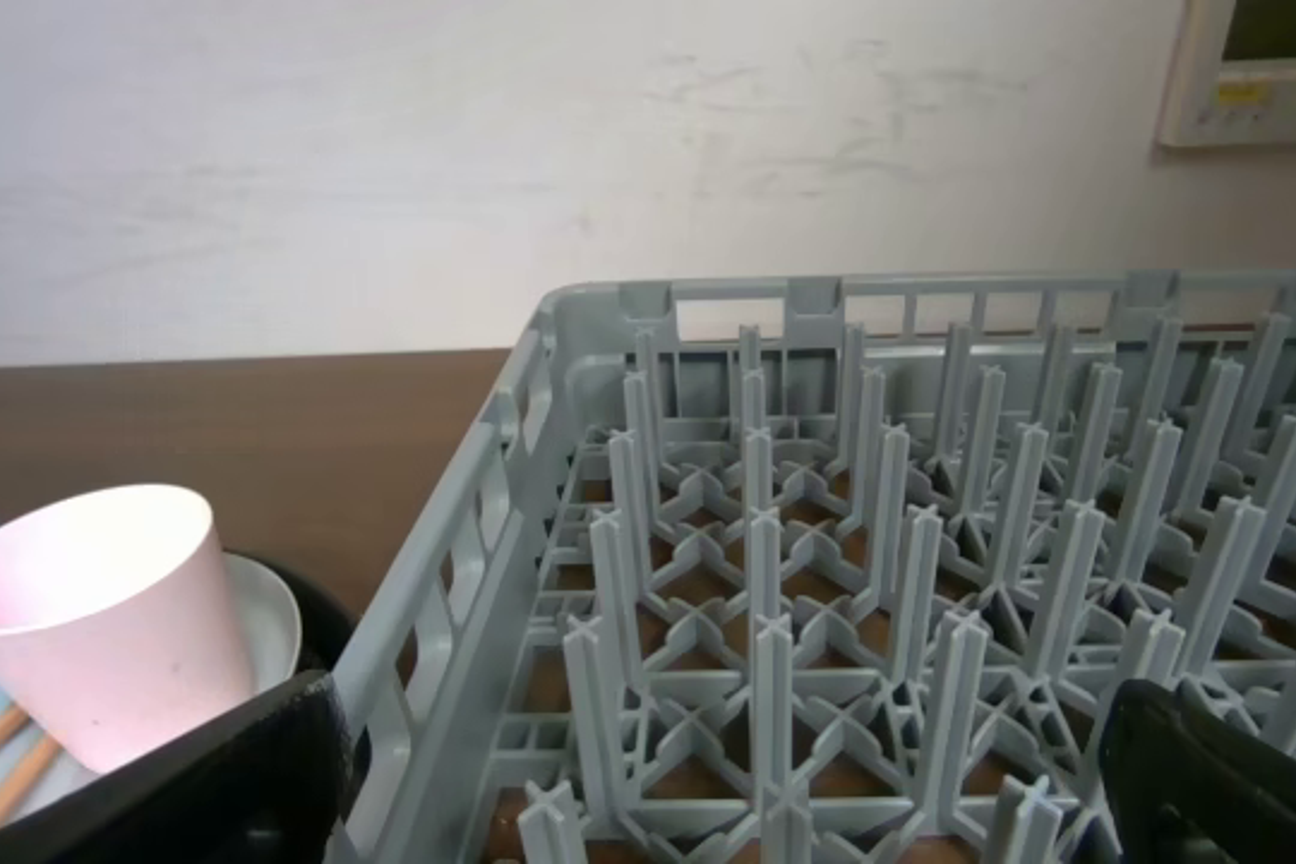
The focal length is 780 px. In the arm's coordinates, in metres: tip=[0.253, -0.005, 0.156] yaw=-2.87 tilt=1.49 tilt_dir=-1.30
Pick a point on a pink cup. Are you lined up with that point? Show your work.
Pink cup: at (135, 625)
Spot straight below the gripper: below the picture
Offset right in the picture: about -0.183 m
Offset up in the picture: about 0.114 m
Picture right, in the arm's axes = (cos(yaw), sin(yaw)) = (cos(-2.87), sin(-2.87)) = (-0.963, -0.268)
Picture up, in the arm's axes = (-sin(yaw), cos(yaw)) = (0.268, -0.963)
Move = offset right * picture right + offset up * picture up = -0.183 * (-0.963, -0.268) + 0.114 * (0.268, -0.963) = (0.207, -0.061) m
Goal = tip + move = (0.253, -0.005) + (0.207, -0.061) = (0.460, -0.066) m
Length of the move = sqrt(0.207^2 + (-0.061)^2) = 0.216 m
Lined up (within 0.02 m)? 0.216 >= 0.02, so no
